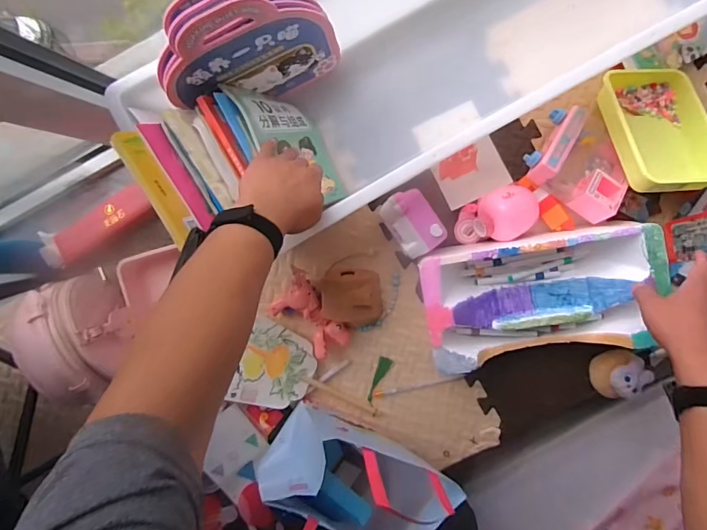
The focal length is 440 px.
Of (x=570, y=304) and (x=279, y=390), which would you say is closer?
(x=570, y=304)

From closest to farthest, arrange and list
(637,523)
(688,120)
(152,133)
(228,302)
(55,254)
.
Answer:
(228,302) → (152,133) → (688,120) → (55,254) → (637,523)

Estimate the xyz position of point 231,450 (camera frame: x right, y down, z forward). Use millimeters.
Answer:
(-204, 311, 795)

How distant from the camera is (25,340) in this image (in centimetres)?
63.2

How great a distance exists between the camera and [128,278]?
0.75m

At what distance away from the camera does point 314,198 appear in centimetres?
53.0

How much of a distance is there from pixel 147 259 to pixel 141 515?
56.8 cm

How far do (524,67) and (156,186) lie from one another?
0.56 meters

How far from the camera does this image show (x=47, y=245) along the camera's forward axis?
767 mm

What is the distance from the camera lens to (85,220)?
2.574 feet

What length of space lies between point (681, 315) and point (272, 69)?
2.025ft

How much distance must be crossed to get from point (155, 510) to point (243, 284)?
0.559 ft

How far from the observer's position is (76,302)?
26.68 inches

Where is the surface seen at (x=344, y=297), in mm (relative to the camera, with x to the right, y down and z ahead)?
(-12, 48, 688)

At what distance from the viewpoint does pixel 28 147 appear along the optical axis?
0.75 meters

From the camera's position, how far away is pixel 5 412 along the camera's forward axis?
0.83 m

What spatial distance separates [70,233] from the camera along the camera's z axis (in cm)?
78.6

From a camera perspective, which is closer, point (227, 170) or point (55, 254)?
point (227, 170)

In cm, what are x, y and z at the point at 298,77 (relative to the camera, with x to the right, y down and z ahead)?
(-8.4, -29.4, 66.5)

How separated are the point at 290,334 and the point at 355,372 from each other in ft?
0.42

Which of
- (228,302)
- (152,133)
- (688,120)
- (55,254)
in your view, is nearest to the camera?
(228,302)

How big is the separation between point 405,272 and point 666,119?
479mm
